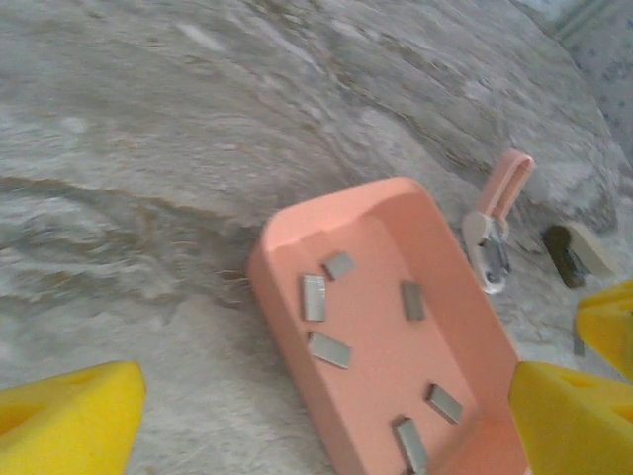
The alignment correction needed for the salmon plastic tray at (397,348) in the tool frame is 46 mm right and 99 mm down.
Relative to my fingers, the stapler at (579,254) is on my right.
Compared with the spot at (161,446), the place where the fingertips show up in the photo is higher.
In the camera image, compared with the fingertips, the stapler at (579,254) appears higher.
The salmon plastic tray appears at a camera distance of 248 mm.
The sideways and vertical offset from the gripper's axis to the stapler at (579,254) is 243 mm right and 102 mm down.
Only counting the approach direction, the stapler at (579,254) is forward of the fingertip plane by 260 mm.
